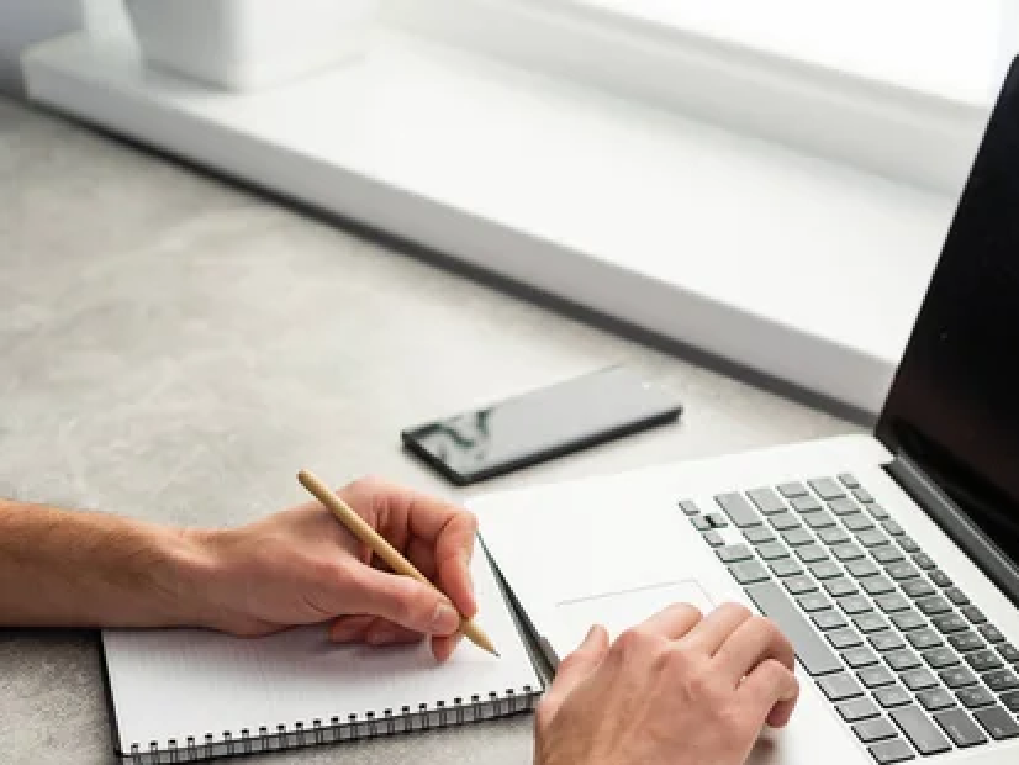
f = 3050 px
Q1. What is the depth value of the open laptop at (1005, 494)?
A1. 1.55 metres

